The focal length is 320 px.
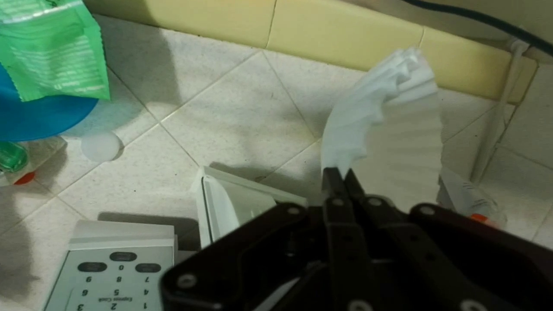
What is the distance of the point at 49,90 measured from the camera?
0.214 metres

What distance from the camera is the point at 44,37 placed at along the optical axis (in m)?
0.180

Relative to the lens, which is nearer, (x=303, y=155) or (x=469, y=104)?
(x=303, y=155)

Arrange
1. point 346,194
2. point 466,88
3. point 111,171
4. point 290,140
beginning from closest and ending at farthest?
point 346,194 < point 111,171 < point 290,140 < point 466,88

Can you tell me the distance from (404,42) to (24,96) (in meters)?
0.326

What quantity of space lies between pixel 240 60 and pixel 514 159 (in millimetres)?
362

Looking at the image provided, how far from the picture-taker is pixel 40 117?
0.223 meters

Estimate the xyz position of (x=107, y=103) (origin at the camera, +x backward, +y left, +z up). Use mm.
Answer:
(-256, 138, 43)

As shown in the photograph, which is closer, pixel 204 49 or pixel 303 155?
pixel 204 49

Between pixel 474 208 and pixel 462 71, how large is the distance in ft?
0.504

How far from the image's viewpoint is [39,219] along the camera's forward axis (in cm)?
27.7

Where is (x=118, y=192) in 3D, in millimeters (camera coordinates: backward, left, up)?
(-289, 146, -33)

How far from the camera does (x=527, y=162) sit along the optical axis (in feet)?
1.262

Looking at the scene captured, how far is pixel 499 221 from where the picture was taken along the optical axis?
0.287 metres

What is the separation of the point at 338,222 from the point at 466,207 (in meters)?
0.235

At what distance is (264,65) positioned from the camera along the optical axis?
0.281m

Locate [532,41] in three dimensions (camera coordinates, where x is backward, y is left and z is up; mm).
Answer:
(-307, -246, 112)

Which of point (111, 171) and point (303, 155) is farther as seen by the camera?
point (303, 155)

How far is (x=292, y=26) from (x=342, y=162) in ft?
0.520

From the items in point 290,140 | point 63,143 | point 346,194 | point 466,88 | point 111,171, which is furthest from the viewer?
point 466,88

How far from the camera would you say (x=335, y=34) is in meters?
0.286

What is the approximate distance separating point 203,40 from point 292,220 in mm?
196

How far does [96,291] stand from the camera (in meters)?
0.208
